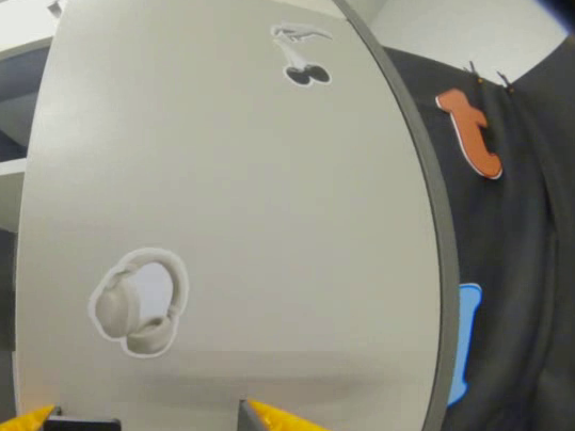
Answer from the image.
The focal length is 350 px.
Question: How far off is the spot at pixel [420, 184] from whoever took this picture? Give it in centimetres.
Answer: roughly 23.5 cm

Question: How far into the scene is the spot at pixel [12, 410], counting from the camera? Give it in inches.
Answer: roughly 12.6 in

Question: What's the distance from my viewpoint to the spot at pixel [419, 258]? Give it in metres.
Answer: roughly 0.212 m

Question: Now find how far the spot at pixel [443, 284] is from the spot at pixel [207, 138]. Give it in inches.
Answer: roughly 7.1 in

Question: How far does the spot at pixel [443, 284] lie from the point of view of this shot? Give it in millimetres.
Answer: roughly 210 mm

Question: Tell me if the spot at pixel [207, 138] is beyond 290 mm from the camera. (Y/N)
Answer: N

